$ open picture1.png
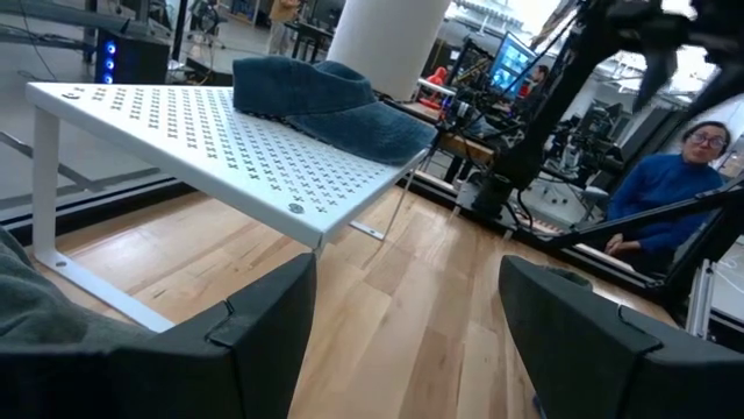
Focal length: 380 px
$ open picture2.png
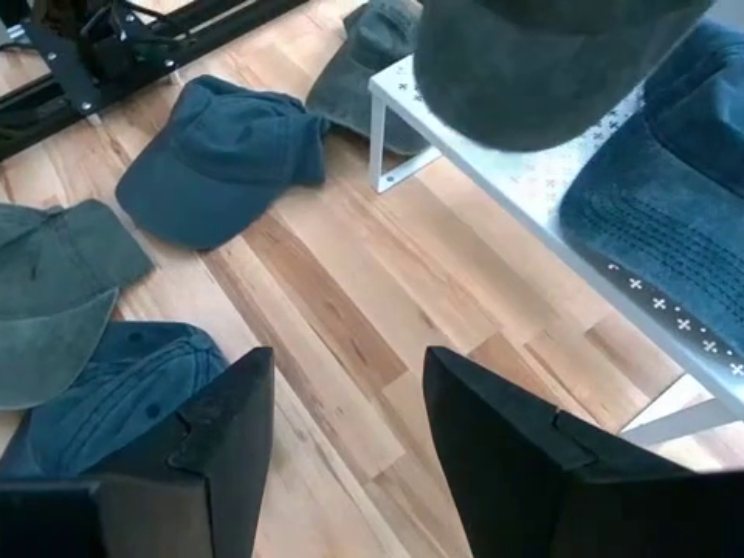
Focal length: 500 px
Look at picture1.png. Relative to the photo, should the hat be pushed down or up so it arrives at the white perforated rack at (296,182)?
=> down
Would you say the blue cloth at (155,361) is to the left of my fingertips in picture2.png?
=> yes
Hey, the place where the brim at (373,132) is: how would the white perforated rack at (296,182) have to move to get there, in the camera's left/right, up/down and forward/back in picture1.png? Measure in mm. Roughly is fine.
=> right: 52 millimeters, then up: 59 millimeters, then forward: 117 millimeters
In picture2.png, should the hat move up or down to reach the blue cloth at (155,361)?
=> down
